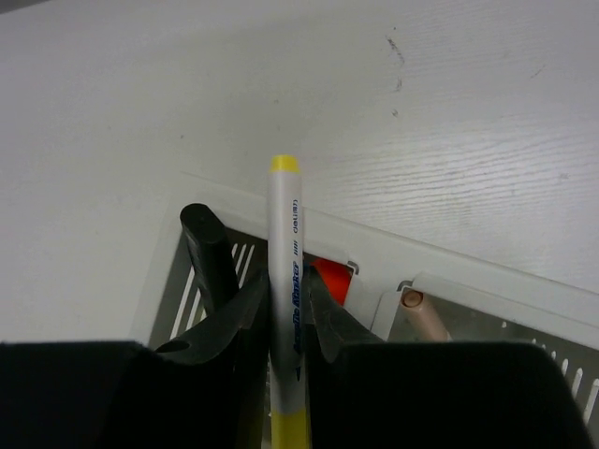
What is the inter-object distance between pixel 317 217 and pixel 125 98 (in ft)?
0.895

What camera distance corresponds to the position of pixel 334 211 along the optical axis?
27.2 cm

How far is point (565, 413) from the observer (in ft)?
0.098

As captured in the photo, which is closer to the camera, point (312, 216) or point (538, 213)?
point (312, 216)

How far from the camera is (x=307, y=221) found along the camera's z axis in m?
0.143

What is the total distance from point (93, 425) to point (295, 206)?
111 millimetres

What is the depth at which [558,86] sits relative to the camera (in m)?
0.243

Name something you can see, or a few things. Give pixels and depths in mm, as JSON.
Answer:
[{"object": "white marker", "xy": [283, 253], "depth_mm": 134}, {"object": "white slotted organizer box", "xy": [468, 275], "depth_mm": 127}]

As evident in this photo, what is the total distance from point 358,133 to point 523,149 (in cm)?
11.1

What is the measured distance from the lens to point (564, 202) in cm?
23.7

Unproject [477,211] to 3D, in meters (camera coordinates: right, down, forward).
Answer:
(0.119, -0.010, 0.249)

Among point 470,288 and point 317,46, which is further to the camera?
point 317,46

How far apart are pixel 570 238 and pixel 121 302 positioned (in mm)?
339

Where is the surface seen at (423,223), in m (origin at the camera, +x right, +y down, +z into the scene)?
(0.085, -0.003, 0.257)

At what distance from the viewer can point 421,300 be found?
0.134 metres

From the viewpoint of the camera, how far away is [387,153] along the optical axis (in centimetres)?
26.8

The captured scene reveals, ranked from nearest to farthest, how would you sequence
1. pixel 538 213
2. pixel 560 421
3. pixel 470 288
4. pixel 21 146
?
pixel 560 421 → pixel 470 288 → pixel 538 213 → pixel 21 146

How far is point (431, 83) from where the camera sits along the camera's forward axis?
0.866 ft
